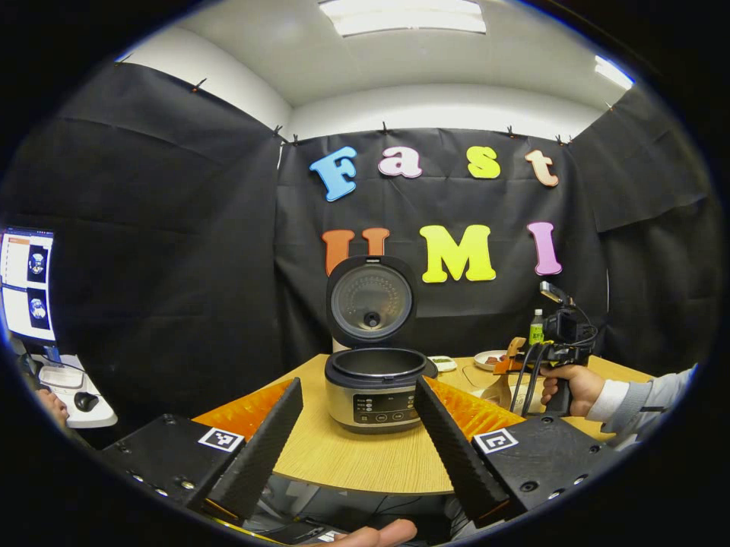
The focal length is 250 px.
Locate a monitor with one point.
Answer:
[27,286]

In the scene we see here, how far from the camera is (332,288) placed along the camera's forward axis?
551mm

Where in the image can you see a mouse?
(84, 400)

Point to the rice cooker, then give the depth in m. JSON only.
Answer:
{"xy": [376, 388], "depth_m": 0.353}

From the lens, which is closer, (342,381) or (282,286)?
(342,381)

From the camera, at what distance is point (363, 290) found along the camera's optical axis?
0.564 m

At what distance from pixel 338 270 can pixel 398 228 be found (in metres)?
0.648

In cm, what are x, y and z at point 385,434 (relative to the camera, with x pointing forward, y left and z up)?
(36.4, -3.7, -34.7)

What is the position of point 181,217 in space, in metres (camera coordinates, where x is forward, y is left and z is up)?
(0.714, 0.710, 0.248)

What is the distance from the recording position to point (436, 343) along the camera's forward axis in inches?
39.14

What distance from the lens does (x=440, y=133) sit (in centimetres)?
114.3

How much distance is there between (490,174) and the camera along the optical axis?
1074 millimetres

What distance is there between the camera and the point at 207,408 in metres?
0.688

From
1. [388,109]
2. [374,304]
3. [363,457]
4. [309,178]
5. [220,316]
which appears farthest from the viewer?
[388,109]

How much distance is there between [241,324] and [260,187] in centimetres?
76.1

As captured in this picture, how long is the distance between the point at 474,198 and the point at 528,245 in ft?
1.232

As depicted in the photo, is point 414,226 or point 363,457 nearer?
point 363,457

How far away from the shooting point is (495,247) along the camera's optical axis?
102.2 cm

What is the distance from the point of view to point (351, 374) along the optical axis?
38.9cm

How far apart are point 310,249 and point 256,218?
321mm
